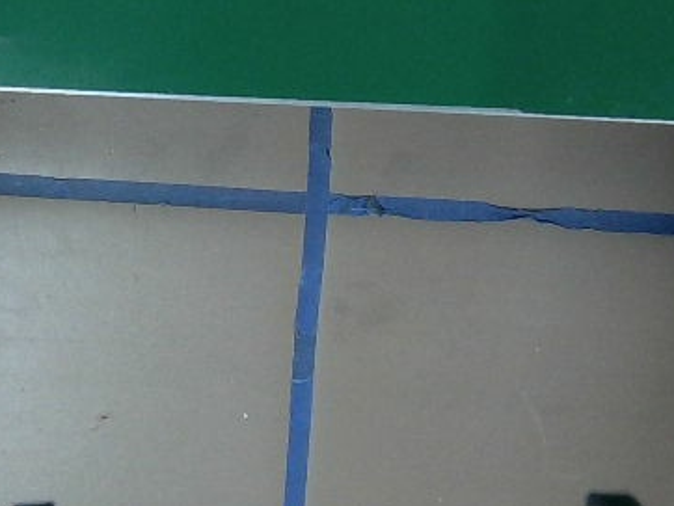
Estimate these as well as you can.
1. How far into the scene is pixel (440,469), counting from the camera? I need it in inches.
approximately 16.7in
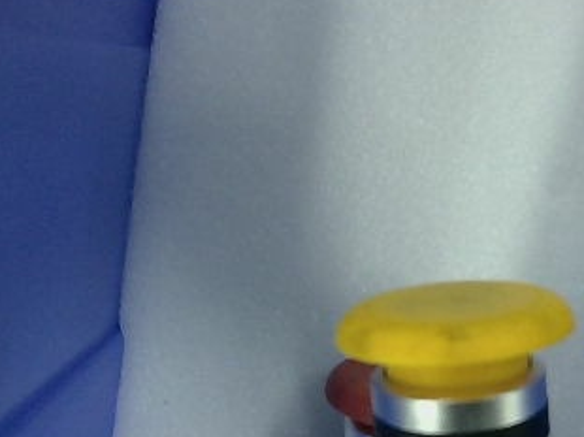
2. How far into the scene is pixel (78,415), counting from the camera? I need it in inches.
approximately 8.3in
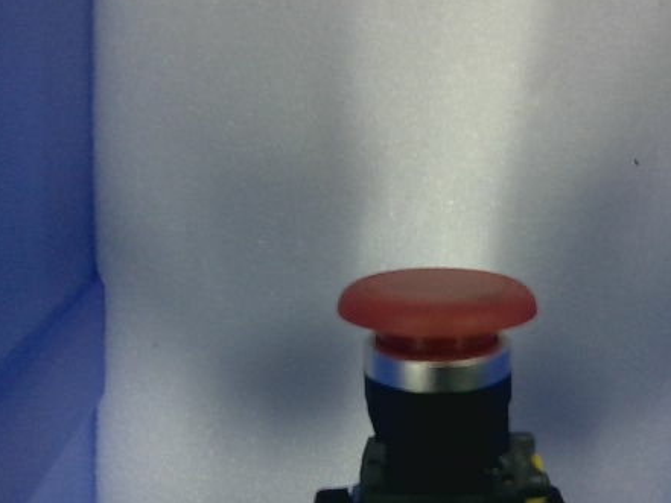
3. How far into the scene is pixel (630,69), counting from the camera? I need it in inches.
approximately 6.8in
